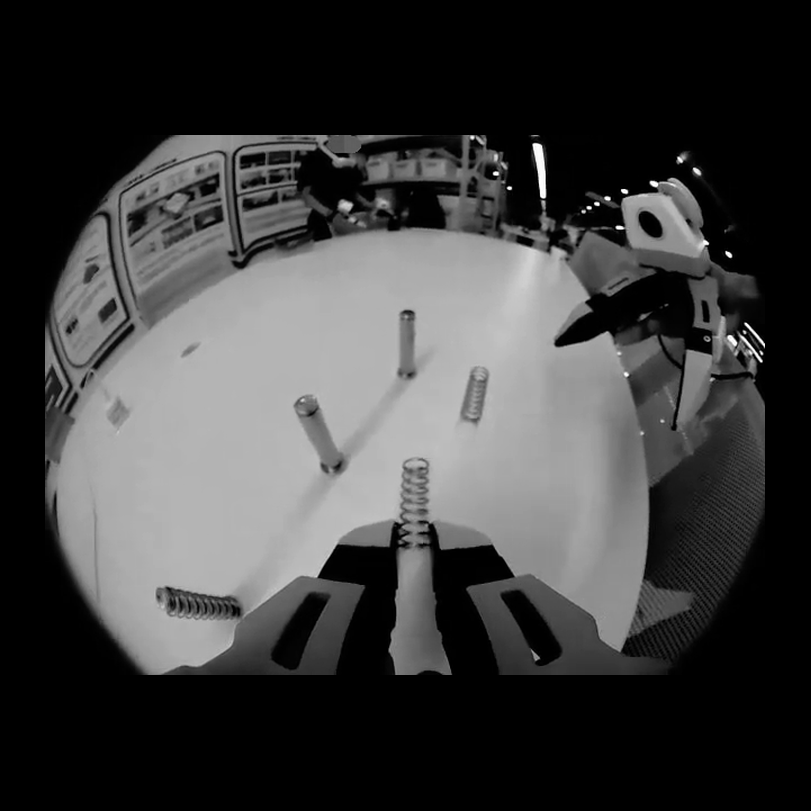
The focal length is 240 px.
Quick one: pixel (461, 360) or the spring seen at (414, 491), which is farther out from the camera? pixel (461, 360)
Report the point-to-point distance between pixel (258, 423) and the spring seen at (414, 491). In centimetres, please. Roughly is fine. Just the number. 13
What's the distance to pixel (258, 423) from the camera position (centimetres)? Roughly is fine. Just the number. 16
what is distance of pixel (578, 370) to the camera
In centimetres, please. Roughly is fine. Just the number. 22
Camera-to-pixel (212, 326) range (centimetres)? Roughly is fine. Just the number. 30
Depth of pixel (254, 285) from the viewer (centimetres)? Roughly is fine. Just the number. 45
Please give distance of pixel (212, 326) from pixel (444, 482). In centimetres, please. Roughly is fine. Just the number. 45
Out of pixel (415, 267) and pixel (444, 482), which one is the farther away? pixel (415, 267)
